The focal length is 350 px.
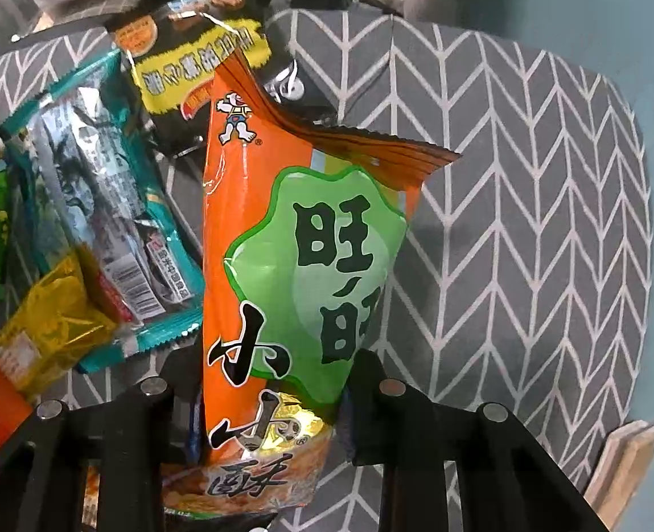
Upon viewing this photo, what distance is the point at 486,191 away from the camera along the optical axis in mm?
157

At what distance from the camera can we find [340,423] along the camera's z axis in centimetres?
8.8

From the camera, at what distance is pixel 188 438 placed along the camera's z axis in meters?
0.067

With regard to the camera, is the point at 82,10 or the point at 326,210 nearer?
the point at 326,210

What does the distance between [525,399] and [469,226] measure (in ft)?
0.328

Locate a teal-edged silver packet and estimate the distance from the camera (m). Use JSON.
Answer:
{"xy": [106, 201], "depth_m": 0.135}

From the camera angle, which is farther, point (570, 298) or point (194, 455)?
point (570, 298)

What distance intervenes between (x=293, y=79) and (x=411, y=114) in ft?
0.190

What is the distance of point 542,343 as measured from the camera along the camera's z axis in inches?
6.30

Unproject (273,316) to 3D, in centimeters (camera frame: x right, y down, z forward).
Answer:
(-1.2, 1.2, 7.8)

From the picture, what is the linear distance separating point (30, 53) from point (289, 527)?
1.122 feet

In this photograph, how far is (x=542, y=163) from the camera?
158mm

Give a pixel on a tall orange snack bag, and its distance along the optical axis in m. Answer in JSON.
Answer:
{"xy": [288, 264], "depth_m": 0.078}

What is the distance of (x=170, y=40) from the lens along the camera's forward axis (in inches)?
5.03

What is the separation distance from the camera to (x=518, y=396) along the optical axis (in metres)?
0.160

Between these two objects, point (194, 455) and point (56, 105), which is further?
point (56, 105)

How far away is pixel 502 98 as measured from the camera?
156mm

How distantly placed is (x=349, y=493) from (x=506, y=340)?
11.0 centimetres

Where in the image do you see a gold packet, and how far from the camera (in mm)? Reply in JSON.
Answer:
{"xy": [55, 327], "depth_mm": 131}

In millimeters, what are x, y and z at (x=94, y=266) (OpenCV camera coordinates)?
(-107, 2, 138)
